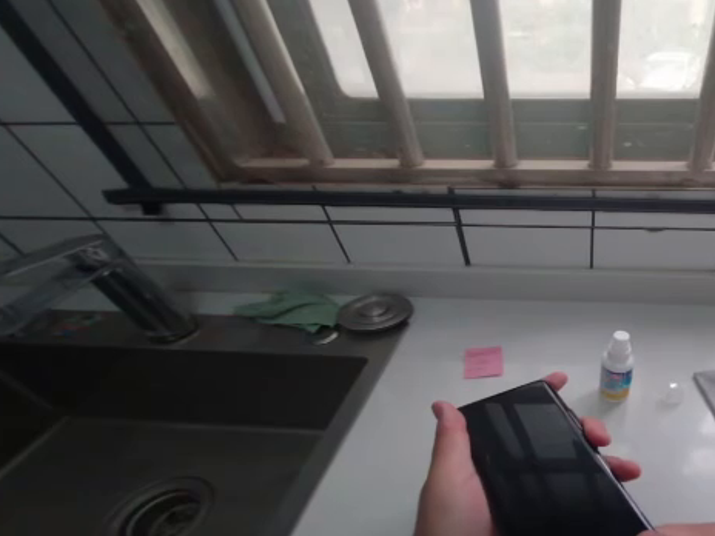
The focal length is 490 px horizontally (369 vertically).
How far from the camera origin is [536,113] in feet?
1.470

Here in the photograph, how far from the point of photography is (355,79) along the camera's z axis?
5687 millimetres

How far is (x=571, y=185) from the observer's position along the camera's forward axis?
1.555 feet

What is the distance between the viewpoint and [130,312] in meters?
0.660

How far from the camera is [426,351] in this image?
25.80 inches

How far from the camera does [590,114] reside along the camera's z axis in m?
0.417

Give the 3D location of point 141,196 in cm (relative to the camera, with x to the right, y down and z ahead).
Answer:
(-22.0, -10.8, 68.5)

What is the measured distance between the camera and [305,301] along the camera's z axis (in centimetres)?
64.6

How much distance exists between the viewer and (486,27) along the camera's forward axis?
403mm

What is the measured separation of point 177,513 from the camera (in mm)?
754

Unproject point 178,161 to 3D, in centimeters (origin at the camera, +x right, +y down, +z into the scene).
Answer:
(-17.1, -15.0, 62.9)
